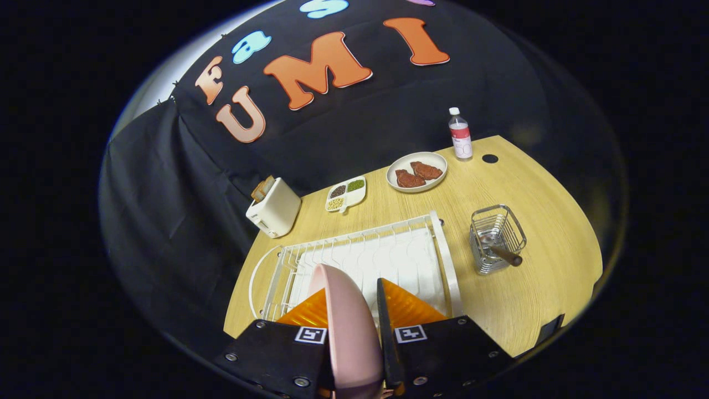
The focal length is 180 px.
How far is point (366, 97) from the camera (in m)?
0.536
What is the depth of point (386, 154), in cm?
71.8
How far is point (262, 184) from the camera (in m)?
0.597
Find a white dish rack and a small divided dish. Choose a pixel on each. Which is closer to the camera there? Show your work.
White dish rack: pixel (382, 260), depth ≈ 36.5 cm
Small divided dish: pixel (346, 194), depth ≈ 62.5 cm
Depths: 36.5 < 62.5
Closer to the camera: white dish rack
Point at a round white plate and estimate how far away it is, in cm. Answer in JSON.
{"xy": [416, 171], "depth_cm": 54.4}
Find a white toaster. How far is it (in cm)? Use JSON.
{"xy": [274, 209], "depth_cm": 57.0}
